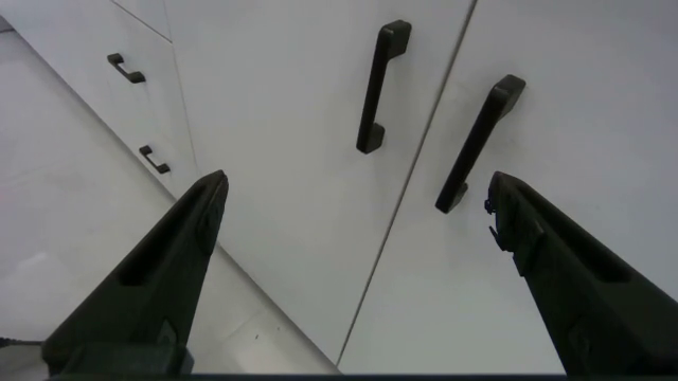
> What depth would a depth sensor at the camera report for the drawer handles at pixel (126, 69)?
66.9 cm from the camera.
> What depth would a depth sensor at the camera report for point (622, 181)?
16.0 cm from the camera.
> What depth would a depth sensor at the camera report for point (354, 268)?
38.4 cm from the camera.
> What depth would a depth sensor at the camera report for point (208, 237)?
10.1 cm from the camera.
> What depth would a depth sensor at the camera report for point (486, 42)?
17.7 cm from the camera.
